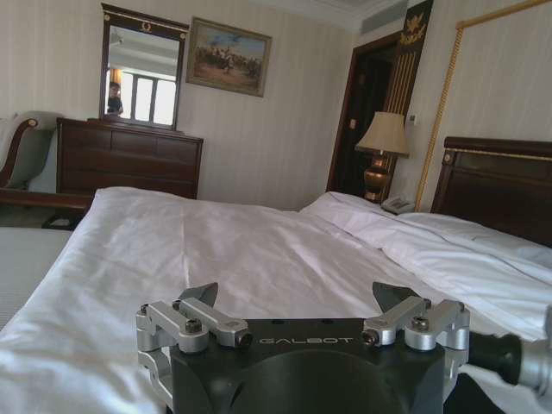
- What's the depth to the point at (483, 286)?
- about 1.0 m
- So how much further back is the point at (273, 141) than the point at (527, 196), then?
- about 1.9 m
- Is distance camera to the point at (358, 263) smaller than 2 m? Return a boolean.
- true
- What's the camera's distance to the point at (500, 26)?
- about 2.1 m
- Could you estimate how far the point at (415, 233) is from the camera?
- about 1.3 m
